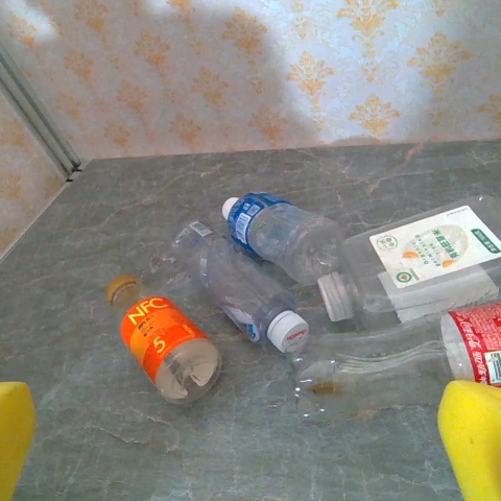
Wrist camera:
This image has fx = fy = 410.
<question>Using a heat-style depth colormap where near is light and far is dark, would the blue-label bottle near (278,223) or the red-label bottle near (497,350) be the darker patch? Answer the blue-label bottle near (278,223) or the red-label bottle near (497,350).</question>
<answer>the blue-label bottle</answer>
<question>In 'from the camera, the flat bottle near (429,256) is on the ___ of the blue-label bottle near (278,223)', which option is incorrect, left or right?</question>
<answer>left</answer>
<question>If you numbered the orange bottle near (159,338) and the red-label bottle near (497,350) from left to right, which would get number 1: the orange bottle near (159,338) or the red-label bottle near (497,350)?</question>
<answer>the orange bottle</answer>
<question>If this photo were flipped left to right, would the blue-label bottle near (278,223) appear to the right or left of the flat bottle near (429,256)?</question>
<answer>right</answer>
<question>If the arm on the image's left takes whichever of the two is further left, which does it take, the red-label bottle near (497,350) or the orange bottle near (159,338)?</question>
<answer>the orange bottle</answer>
